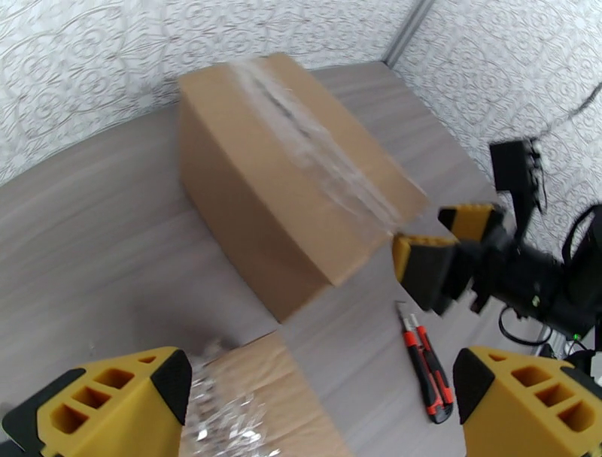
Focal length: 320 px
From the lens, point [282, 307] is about 30.7cm away.
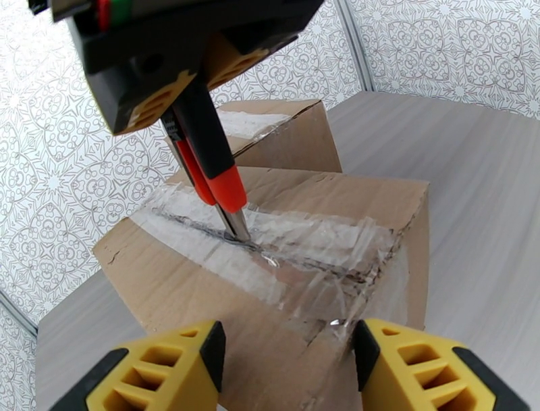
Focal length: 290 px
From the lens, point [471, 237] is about 26.5cm away.
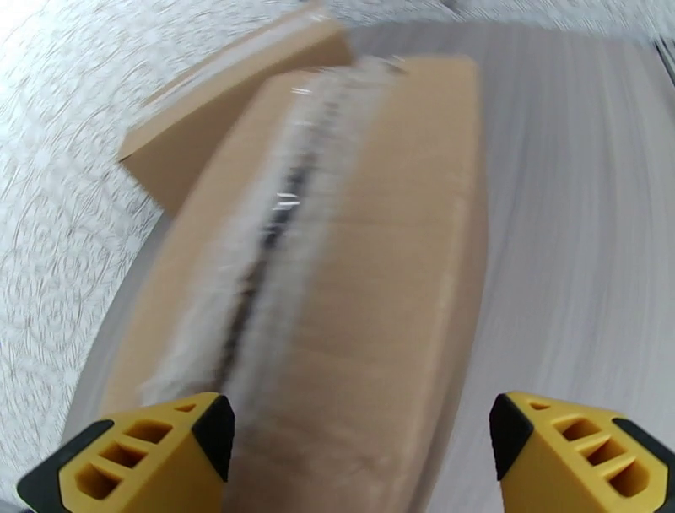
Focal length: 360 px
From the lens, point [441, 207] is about 12.1cm away.
